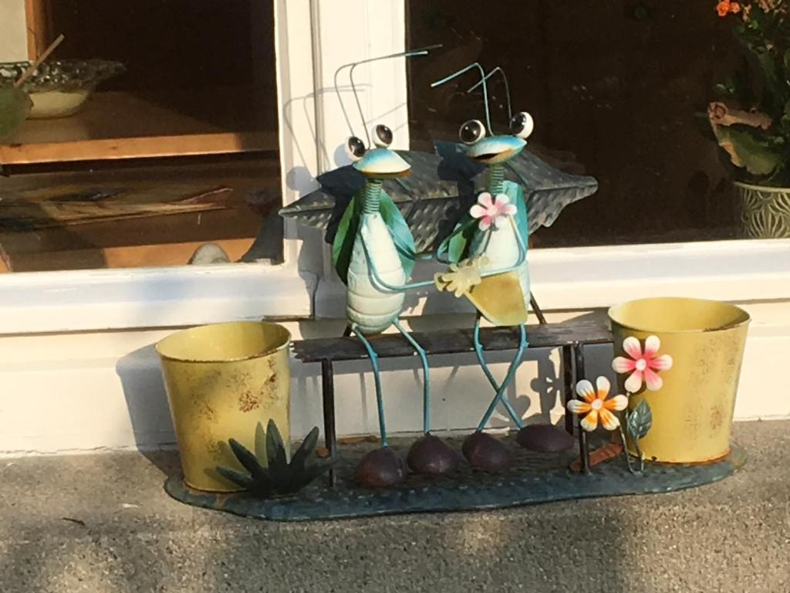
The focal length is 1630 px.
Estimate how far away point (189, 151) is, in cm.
161.2
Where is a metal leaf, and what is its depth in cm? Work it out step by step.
Location: (443, 192)
Endpoints: (280, 211), (597, 183)
Size in pixels = sqrt((597 - 280)^2 + (211 - 183)^2) = 318 px
True size: about 26.7 cm
Depth = focal length * true size / size in pixels = 1630 * 26.7 / 318 = 136.9 cm
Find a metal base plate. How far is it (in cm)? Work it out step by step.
Location: (461, 488)
Endpoints: (177, 499), (742, 464)
Size in pixels = sqrt((742 - 177)^2 + (499 - 464)^2) = 566 px
True size: about 45.9 cm
Depth = focal length * true size / size in pixels = 1630 * 45.9 / 566 = 132.2 cm
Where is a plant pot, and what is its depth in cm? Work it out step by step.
Location: (224, 393)
Endpoints: (196, 488), (244, 322)
Size in pixels = sqrt((244 - 196)^2 + (488 - 322)^2) = 173 px
True size: about 14.0 cm
Depth = focal length * true size / size in pixels = 1630 * 14.0 / 173 = 131.9 cm
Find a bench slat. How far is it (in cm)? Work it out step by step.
Location: (454, 341)
Endpoints: (295, 351), (611, 332)
Size in pixels = sqrt((611 - 295)^2 + (351 - 332)^2) = 317 px
True size: about 26.0 cm
Depth = focal length * true size / size in pixels = 1630 * 26.0 / 317 = 133.7 cm
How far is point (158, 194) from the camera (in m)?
1.595
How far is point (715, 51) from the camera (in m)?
1.535
